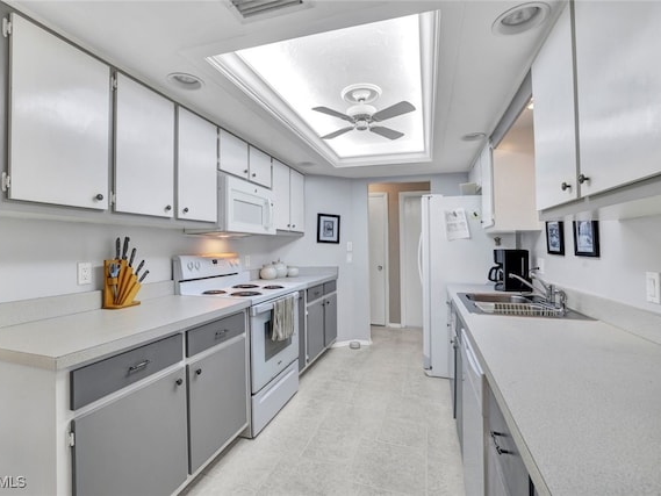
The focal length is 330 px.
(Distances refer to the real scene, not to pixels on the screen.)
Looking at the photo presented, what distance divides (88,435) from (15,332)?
1.80ft

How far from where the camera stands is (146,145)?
1.77 metres

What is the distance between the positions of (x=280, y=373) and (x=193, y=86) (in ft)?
6.69

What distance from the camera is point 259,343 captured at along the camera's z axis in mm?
2218

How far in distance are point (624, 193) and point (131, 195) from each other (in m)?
1.94

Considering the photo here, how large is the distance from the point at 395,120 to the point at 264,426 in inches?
101

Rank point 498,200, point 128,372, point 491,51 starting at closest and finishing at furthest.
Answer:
point 128,372, point 491,51, point 498,200

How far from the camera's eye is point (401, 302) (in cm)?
507

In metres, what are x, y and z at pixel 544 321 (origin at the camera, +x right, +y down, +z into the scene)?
(0.97, 0.33, 1.57)

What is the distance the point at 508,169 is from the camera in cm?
244

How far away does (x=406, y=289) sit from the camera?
5049 millimetres

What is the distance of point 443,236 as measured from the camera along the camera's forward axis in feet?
10.2

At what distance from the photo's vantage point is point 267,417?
2.28 metres

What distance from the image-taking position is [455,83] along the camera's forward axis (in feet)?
6.03

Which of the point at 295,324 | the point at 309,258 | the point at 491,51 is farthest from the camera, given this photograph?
the point at 309,258

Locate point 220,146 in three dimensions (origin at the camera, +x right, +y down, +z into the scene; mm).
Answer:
(-809, -737, 2389)

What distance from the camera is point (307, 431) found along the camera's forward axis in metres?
2.21

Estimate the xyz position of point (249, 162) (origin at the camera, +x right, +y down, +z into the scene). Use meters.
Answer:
(-0.69, -0.73, 2.78)

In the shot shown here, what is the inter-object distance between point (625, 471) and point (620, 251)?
1142 millimetres

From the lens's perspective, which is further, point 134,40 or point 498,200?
point 498,200

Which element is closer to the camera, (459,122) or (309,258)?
(459,122)

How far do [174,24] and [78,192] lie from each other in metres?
0.81
